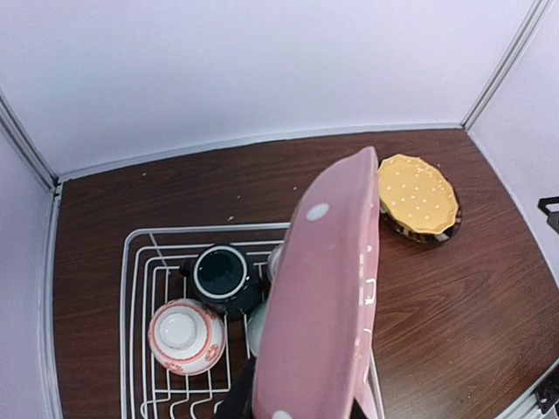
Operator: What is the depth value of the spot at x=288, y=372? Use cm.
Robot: Looks like 6.0 cm.
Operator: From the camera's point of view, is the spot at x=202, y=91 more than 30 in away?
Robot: No
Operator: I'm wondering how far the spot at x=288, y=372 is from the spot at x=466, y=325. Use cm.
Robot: Around 55.3 cm.
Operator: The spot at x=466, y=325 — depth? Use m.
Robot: Roughly 0.462 m from the viewpoint.
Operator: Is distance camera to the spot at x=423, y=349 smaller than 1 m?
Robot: Yes
